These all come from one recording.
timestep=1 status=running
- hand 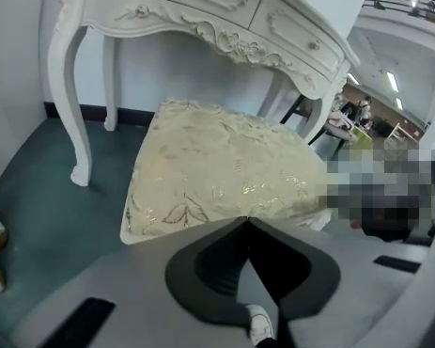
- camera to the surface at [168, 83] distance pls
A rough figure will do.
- I'd estimate 0.71m.
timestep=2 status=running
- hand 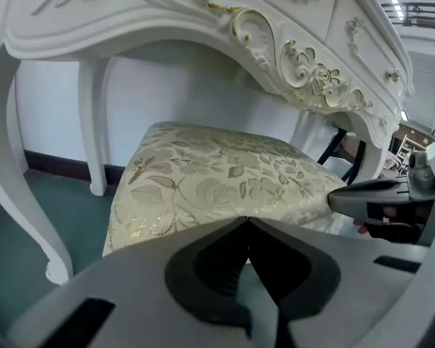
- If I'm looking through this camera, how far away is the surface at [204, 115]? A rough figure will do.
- 0.58m, roughly.
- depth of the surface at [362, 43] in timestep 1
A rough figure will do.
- Approximately 1.46m.
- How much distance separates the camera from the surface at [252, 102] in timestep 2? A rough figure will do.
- Close to 0.57m.
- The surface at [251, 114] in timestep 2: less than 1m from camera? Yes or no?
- yes
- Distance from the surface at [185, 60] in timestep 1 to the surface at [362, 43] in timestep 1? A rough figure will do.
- I'd say 4.60m.
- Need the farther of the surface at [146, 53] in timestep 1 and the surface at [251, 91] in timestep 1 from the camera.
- The surface at [251, 91] in timestep 1 is more distant.
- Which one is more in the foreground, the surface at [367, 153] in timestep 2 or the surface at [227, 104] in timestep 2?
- It looks like the surface at [367, 153] in timestep 2 is nearer.
